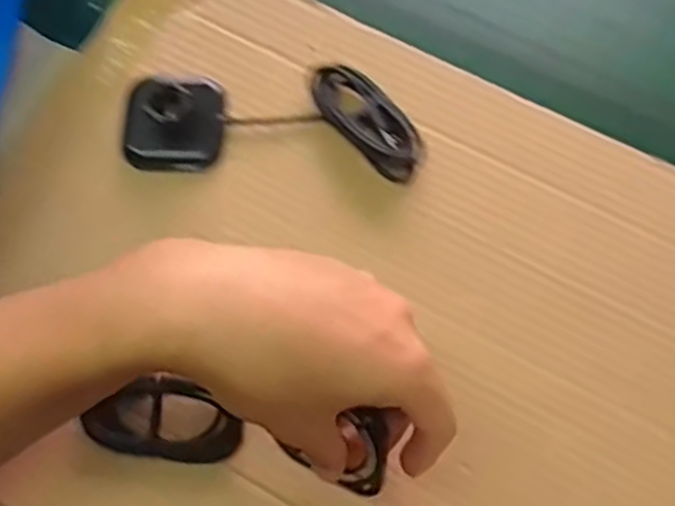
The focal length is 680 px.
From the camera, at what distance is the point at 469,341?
0.377 metres

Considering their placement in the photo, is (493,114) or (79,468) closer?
(79,468)

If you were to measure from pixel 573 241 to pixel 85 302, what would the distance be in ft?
0.887

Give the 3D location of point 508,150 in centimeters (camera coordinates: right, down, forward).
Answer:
(10.0, -6.0, 40.2)

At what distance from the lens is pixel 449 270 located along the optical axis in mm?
384

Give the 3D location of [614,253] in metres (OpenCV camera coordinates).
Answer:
(0.154, 0.000, 0.386)

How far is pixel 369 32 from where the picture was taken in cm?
41.7

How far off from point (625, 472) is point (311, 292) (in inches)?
8.09

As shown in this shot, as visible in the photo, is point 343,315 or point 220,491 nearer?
point 343,315

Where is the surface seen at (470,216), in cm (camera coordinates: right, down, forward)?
(7.6, -2.1, 39.1)

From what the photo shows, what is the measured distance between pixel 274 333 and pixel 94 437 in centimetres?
15.3

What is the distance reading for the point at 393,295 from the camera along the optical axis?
0.899ft

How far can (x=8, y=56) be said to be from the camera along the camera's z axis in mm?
403

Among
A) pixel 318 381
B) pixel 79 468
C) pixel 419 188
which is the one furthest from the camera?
pixel 419 188

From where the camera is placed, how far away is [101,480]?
0.340 metres

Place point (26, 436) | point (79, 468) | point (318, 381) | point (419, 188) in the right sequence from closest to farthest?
point (318, 381)
point (26, 436)
point (79, 468)
point (419, 188)

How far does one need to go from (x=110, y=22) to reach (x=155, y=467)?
26.7 cm

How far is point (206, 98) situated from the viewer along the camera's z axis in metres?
0.395

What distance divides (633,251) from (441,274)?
0.350ft

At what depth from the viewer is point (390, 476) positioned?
32.6 cm

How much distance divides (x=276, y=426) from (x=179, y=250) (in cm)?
7.3

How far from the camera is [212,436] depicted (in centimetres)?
34.3
